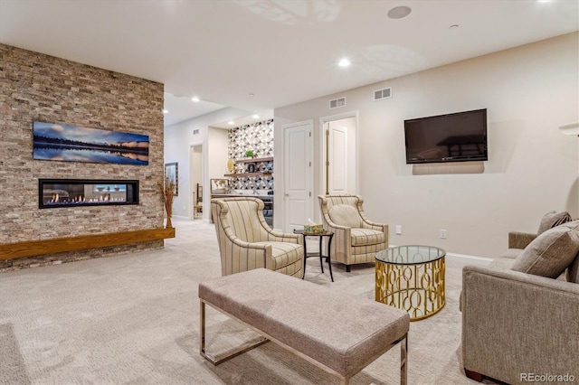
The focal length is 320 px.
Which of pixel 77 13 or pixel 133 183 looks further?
pixel 133 183

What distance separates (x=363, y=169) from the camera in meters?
5.48

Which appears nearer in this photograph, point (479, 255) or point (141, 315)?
point (141, 315)

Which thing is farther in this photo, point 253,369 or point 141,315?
point 141,315

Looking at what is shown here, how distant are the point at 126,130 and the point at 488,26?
5.00 meters

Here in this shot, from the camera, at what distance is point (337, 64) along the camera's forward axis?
451 cm

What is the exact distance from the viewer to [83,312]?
8.66ft

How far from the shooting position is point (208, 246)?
218 inches

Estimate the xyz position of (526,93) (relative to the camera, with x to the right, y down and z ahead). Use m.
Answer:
(2.89, -1.21, 3.90)

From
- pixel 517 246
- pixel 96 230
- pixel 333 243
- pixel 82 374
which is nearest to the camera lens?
pixel 82 374

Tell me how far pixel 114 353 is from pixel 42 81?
3.94m

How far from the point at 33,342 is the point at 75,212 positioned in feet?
9.26

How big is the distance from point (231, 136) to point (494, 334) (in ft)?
28.2

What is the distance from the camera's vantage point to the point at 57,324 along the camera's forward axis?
2393mm

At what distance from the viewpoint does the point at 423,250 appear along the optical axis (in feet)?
9.82

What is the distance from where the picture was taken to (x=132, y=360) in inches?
75.2

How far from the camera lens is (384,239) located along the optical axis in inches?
159

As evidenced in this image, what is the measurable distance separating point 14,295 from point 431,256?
3842 mm

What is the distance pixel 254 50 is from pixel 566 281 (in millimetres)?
3812

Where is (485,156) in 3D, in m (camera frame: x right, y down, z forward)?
(2.53, -0.46, 4.14)

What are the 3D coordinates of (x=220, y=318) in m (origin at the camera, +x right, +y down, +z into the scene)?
(-0.54, 0.98, 2.48)

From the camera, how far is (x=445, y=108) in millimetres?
4535

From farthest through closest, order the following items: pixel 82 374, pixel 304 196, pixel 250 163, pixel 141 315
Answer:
1. pixel 250 163
2. pixel 304 196
3. pixel 141 315
4. pixel 82 374
